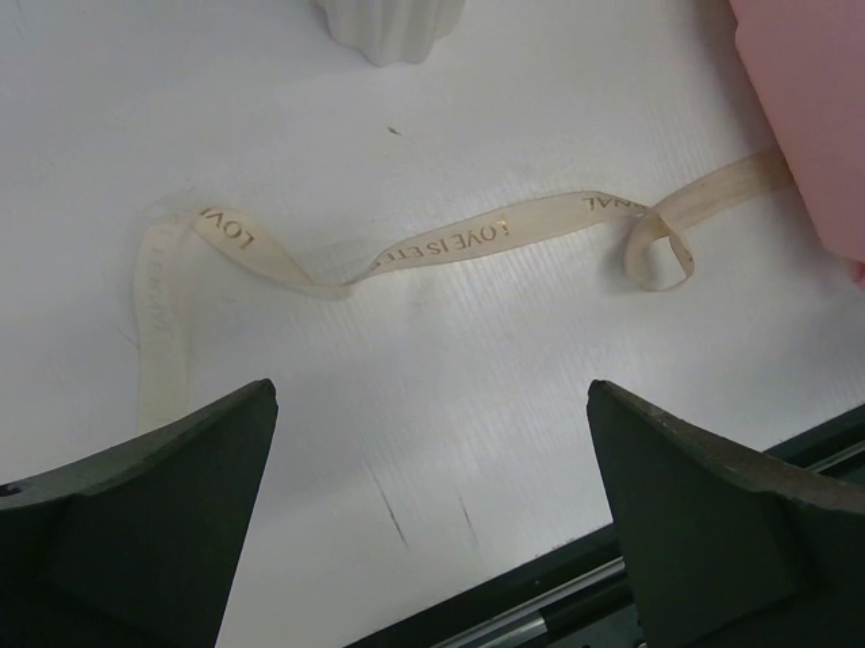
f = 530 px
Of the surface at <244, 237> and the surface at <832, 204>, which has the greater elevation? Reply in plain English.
Of the surface at <244, 237> and the surface at <832, 204>, the surface at <832, 204> is higher.
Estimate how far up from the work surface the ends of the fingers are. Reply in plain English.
The fingertips are 155 millimetres off the work surface.
